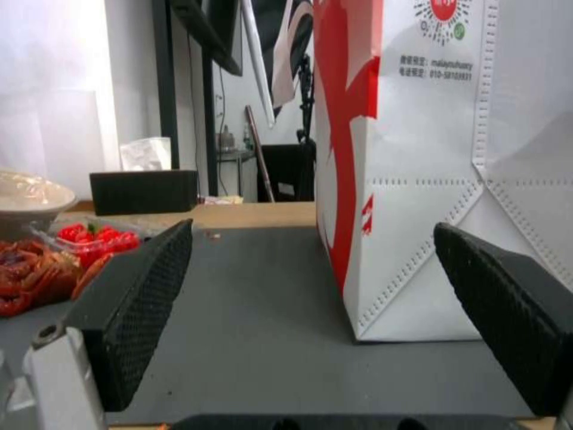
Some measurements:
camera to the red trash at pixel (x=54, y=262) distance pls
0.317 metres
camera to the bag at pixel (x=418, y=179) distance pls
0.202 metres
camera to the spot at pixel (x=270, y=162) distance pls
2.786 metres
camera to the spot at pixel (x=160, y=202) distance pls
0.705 metres
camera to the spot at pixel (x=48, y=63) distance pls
0.748 metres
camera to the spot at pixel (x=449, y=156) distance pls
0.201 metres
